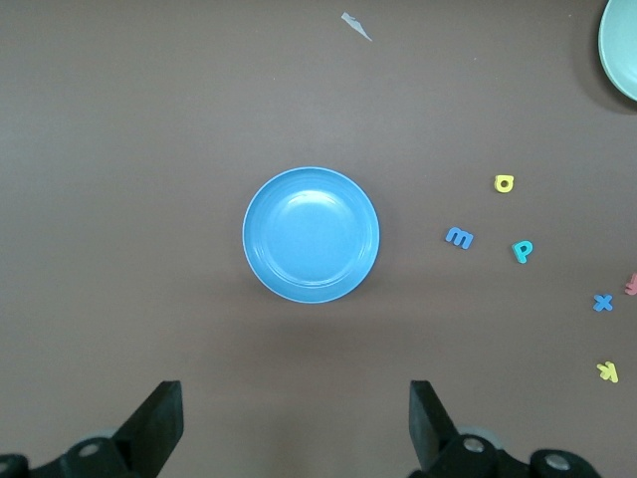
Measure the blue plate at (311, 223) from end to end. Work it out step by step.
Real size ≈ 19.6 cm
Edge pixels: (311, 167), (311, 303)
Size in the image = 303 - 167 = 136 px
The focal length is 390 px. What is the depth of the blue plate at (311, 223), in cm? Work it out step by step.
Distance from the camera = focal length · real size / size in the image = 390 · 19.6 / 136 = 56.2 cm
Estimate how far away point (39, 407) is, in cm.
63.3
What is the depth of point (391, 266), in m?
0.58
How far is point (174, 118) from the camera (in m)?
0.57
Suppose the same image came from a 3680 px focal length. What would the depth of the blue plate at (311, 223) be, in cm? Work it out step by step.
Distance from the camera = focal length · real size / size in the image = 3680 · 19.6 / 136 = 530.4 cm
